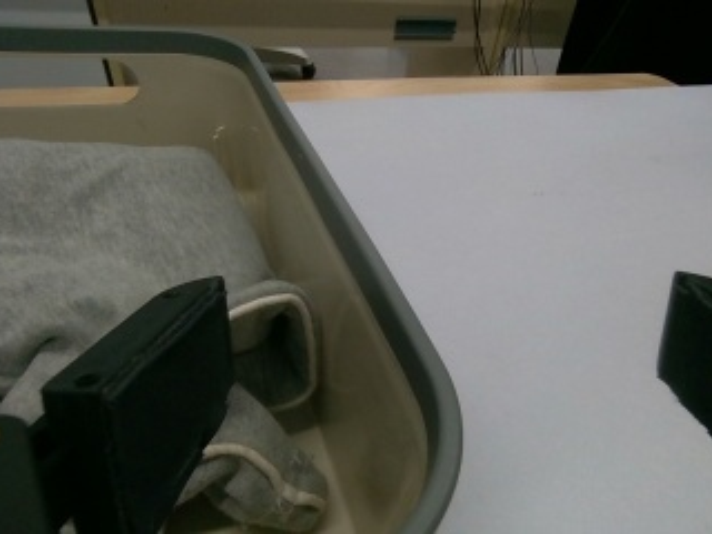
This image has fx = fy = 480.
Q: Does this frame include the basin? Answer yes or no.
A: yes
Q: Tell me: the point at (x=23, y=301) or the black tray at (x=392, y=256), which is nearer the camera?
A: I can't tell, because I don't see any black tray.
